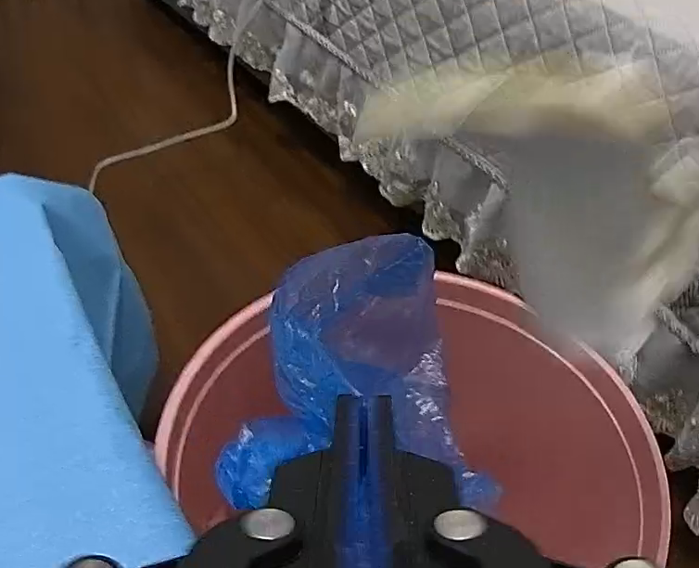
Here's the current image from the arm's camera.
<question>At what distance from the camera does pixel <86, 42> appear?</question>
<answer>1219 millimeters.</answer>
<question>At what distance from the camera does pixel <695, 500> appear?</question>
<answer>468 millimeters.</answer>
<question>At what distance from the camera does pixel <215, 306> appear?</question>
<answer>678 millimeters.</answer>
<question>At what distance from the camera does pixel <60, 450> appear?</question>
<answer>193 millimeters.</answer>
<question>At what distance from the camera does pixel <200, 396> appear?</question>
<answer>273 millimeters.</answer>
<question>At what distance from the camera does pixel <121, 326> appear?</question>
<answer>389 millimeters.</answer>
